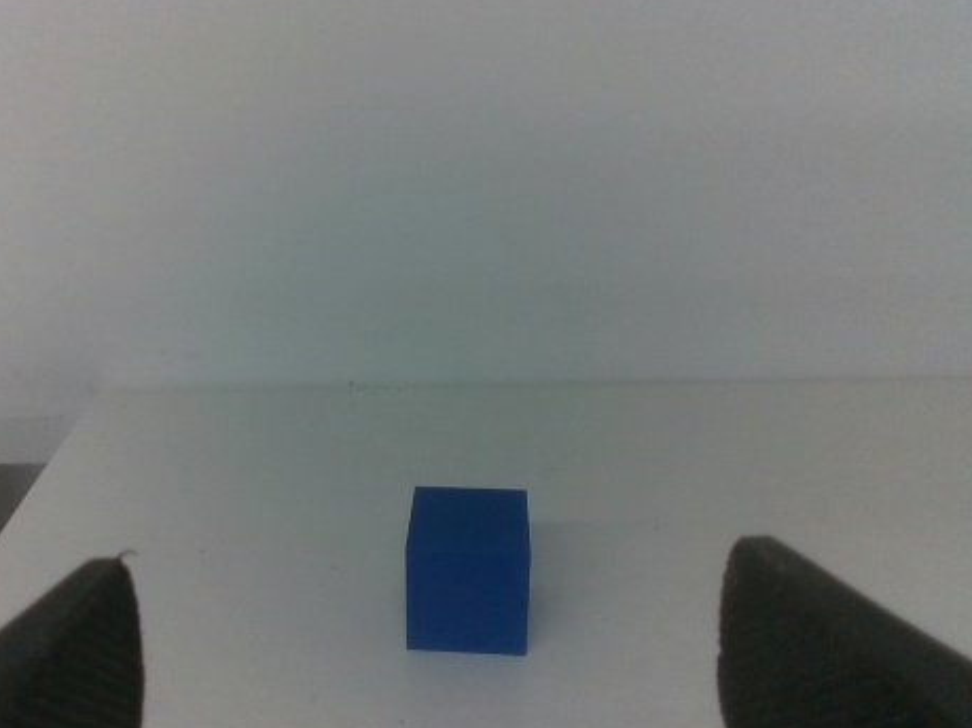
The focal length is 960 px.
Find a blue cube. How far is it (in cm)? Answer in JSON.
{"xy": [466, 568], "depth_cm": 38.3}
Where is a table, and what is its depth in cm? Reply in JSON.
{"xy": [780, 445], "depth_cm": 56.4}
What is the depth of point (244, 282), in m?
0.619
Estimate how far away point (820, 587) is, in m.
0.100
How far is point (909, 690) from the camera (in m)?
0.080
